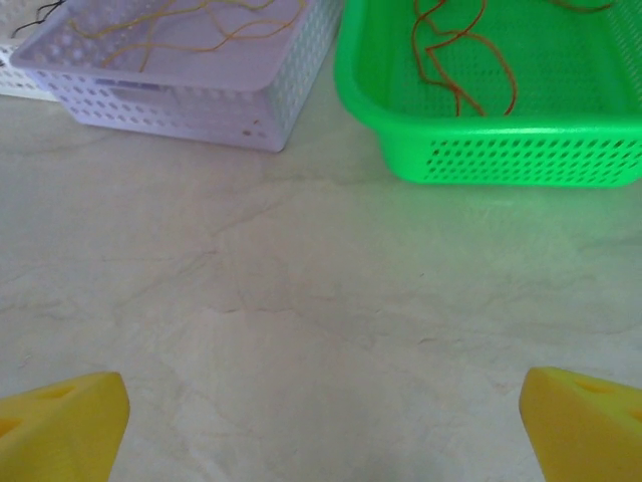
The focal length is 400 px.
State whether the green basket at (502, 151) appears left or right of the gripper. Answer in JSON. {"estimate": "right"}
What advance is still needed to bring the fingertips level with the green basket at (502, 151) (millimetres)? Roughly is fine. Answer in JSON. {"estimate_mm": 187}
